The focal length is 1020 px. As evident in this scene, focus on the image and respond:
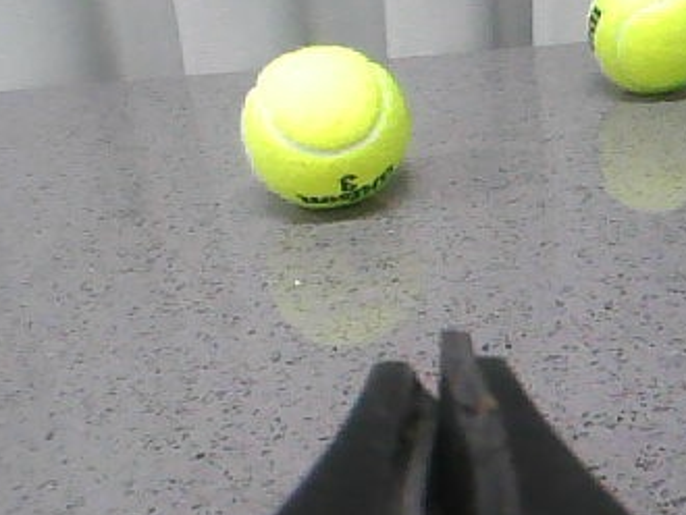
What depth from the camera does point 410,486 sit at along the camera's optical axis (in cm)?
9.3

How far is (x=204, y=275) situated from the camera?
39.6cm

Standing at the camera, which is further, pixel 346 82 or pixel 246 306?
pixel 346 82

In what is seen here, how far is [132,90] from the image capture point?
693 millimetres

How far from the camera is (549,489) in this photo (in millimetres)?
87

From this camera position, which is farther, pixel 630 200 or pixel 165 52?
pixel 165 52

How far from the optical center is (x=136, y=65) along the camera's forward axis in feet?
2.303

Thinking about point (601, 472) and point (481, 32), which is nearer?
point (601, 472)

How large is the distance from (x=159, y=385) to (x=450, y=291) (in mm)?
101

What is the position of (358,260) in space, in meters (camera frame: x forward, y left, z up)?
(0.386, -0.006, -0.001)

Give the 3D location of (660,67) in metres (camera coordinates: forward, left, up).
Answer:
(0.498, -0.159, 0.096)

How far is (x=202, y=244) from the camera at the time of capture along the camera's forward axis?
427 millimetres

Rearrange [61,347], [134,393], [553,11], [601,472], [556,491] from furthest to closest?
[553,11] → [61,347] → [134,393] → [601,472] → [556,491]

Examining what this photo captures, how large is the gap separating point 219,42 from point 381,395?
0.589m

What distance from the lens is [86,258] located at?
43.2 cm

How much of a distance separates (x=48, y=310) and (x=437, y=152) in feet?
0.631

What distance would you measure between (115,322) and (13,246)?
4.30 inches

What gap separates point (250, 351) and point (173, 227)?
12.8 cm

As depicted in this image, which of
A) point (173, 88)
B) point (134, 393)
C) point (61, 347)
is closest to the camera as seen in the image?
point (134, 393)

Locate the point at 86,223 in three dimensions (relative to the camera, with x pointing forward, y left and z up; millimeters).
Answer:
(468, 114, 16)

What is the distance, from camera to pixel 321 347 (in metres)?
0.330

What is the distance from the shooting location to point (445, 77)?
0.609 meters

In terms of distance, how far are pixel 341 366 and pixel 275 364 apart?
0.071ft
